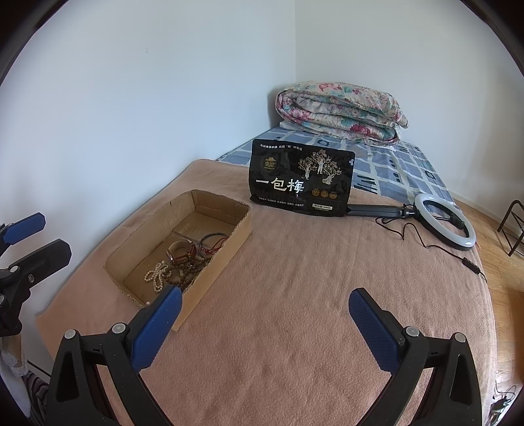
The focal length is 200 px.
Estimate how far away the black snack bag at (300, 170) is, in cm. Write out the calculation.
Actual size ≈ 15.8 cm
Endpoints: (294, 212), (305, 144)
Size in pixels = √((305 - 294)² + (212 - 144)²) = 69 px
Distance = focal length × actual size / size in pixels = 200 × 15.8 / 69 = 45.8 cm
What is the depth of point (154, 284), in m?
0.30
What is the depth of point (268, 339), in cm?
24.9
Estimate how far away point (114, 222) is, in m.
0.43
